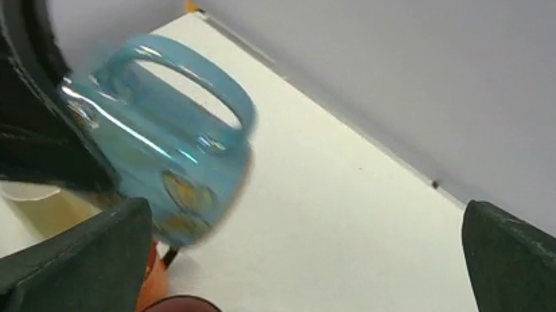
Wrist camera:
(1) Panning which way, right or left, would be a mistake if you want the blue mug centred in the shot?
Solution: Right.
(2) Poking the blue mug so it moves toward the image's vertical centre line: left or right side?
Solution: Left.
